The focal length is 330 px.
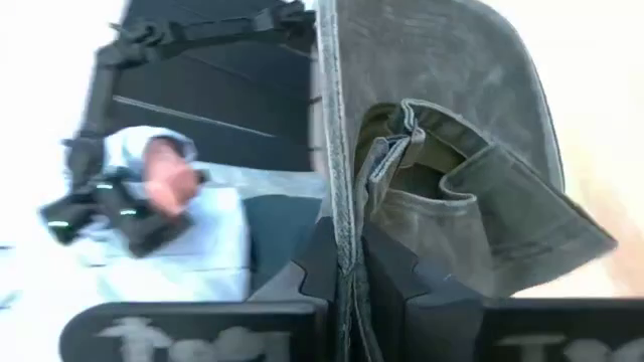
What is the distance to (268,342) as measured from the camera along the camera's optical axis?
3.7cm

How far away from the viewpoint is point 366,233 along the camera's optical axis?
0.091m

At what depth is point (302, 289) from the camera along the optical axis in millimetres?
61

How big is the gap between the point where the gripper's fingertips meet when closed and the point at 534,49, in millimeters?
285

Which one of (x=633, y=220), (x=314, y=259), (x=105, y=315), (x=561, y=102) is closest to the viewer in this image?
(x=105, y=315)

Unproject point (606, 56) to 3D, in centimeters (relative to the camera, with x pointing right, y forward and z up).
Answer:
(20.7, 23.5, 8.9)

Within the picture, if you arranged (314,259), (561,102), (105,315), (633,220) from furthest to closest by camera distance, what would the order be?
(561,102)
(633,220)
(314,259)
(105,315)

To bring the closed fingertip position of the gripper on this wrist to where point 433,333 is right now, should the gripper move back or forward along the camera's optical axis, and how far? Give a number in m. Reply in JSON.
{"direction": "back", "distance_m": 0.061}

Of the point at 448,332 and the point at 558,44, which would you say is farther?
the point at 558,44

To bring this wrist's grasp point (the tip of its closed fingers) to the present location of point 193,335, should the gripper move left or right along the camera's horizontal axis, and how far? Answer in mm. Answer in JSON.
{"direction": "left", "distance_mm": 25}

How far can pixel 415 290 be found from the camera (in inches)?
2.40

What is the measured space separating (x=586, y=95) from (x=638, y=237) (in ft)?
0.353

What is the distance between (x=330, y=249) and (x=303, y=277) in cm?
1.5

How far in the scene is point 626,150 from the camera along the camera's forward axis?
213mm

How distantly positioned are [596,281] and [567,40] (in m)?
0.187

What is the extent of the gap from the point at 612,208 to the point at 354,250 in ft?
0.735

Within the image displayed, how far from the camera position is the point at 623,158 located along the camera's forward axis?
8.44 inches

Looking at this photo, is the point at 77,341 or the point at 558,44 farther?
the point at 558,44

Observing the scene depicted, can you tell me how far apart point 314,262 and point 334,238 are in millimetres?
16

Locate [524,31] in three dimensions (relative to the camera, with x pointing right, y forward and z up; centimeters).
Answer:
(18.8, 29.8, 13.6)

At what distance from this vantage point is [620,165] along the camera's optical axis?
0.705 ft

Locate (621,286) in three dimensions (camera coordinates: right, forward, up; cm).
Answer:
(18.8, 20.3, -6.7)

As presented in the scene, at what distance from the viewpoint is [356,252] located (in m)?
0.087

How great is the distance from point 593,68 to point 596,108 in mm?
32

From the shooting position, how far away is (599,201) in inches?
8.74

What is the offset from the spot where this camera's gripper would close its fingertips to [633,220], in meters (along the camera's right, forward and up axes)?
(0.186, 0.094, -0.007)

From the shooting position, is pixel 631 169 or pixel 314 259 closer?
pixel 314 259
